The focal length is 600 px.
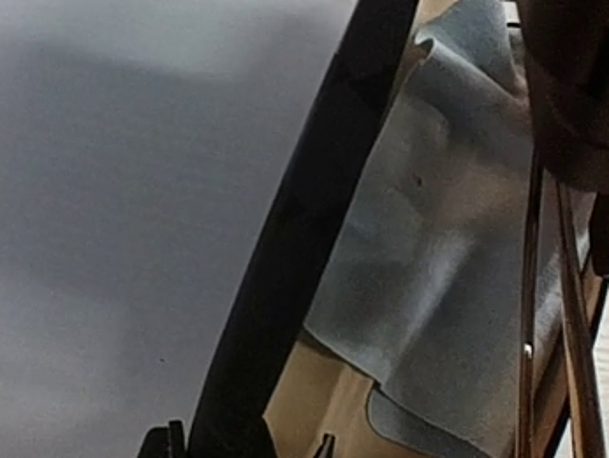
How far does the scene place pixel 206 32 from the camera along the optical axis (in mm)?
178

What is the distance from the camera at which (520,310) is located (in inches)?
5.83

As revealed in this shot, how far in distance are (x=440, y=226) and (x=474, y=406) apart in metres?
0.047

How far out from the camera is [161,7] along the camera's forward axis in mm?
177

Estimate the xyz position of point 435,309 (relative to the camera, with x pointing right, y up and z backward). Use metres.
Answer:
(0.034, -0.021, -0.153)

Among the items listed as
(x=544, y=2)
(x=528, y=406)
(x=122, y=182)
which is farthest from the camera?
(x=122, y=182)

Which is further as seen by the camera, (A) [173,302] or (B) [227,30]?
(B) [227,30]

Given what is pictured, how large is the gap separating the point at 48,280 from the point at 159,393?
0.043m

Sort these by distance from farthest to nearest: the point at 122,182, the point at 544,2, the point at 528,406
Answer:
the point at 122,182 > the point at 528,406 > the point at 544,2

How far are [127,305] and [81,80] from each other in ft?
0.226

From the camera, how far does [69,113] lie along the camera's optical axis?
16.3 cm

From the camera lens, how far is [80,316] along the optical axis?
0.496ft

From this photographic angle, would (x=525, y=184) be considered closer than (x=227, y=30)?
Yes

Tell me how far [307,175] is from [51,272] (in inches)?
3.68

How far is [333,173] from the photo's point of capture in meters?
0.092

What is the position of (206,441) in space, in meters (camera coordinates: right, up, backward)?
(-0.013, -0.031, -0.084)

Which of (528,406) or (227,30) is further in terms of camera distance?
(227,30)

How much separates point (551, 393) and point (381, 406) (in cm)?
4.4

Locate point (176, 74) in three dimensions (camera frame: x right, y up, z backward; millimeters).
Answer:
(-38, 46, -172)

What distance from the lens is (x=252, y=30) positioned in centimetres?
18.1

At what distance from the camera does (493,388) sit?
0.146 meters

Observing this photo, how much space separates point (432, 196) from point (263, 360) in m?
0.081

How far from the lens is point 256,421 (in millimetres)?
86
